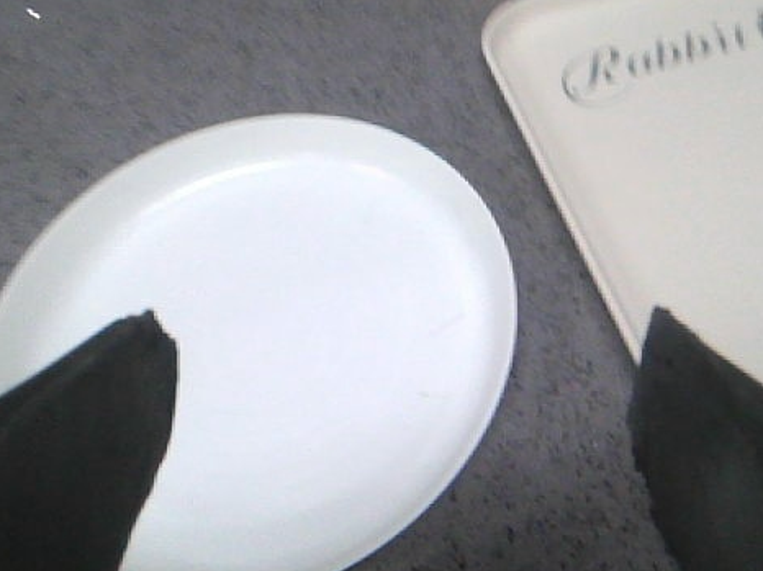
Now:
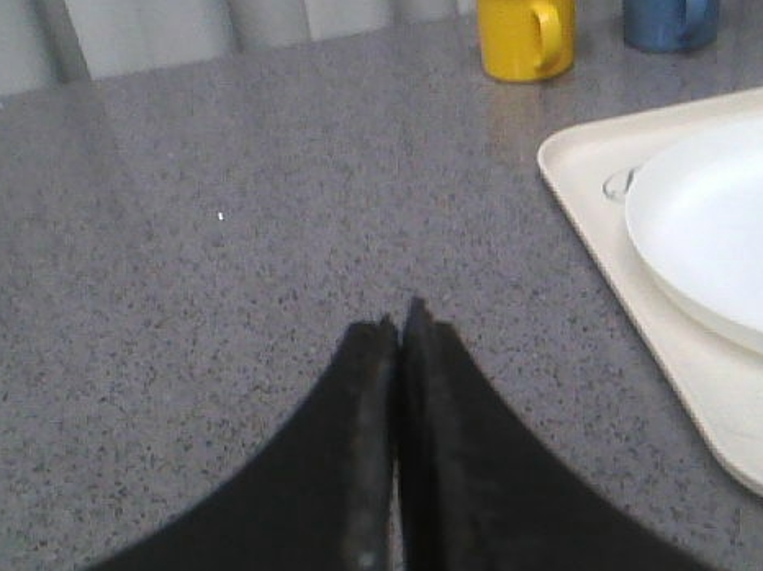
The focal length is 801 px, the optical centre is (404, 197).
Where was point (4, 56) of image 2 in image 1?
out of view
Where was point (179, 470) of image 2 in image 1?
hidden
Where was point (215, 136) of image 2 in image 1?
out of view
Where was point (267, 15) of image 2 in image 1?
out of view
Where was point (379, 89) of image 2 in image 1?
out of view
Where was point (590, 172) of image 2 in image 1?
[546, 59]
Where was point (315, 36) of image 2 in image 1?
out of view
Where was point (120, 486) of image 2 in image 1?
hidden
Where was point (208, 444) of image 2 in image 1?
hidden
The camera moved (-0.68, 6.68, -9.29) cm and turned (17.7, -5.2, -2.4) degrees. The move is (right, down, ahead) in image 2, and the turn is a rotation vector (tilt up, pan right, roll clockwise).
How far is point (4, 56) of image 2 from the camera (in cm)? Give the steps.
Same point in image 1: out of view, so can't triangulate
Depth ~ 69.6 cm
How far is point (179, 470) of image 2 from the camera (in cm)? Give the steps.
Same point in image 1: hidden, so can't triangulate
Depth ~ 30.7 cm
